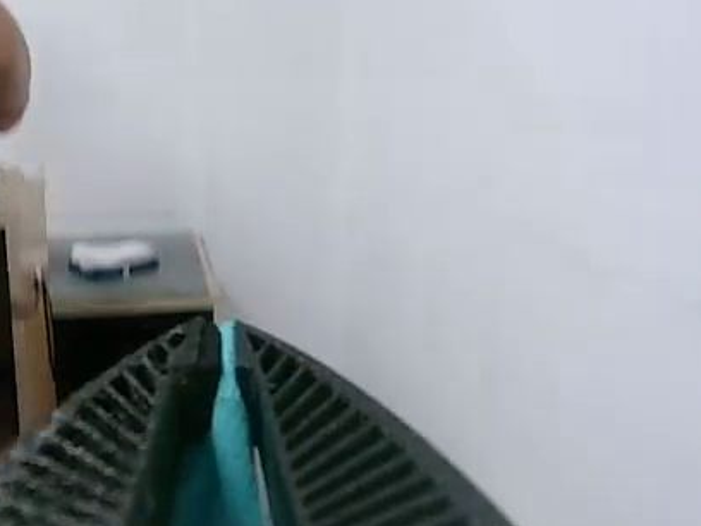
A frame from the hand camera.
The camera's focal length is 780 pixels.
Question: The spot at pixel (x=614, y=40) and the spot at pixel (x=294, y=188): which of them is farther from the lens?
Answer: The spot at pixel (x=294, y=188)

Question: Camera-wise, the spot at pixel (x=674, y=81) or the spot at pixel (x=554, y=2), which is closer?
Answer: The spot at pixel (x=674, y=81)

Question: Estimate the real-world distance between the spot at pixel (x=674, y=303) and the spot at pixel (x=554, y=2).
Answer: 26.5 cm

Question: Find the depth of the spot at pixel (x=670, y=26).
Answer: 56.3 cm

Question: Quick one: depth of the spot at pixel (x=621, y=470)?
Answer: 67.2 cm

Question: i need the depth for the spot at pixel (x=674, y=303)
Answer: 59.2 cm

